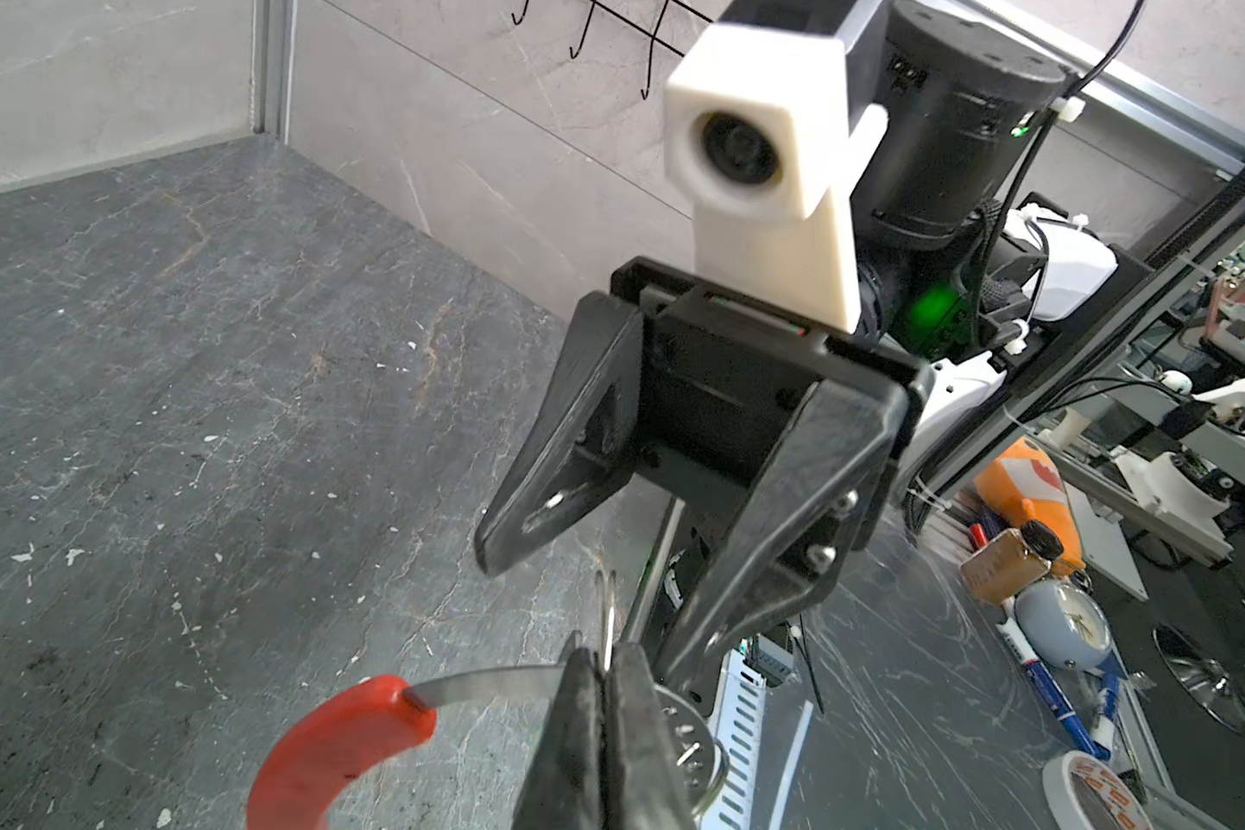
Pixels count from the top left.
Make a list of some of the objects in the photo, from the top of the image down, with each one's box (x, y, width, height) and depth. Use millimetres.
- orange bottle: [975, 438, 109, 139], 772 mm
- brown bottle: [959, 521, 103, 84], 660 mm

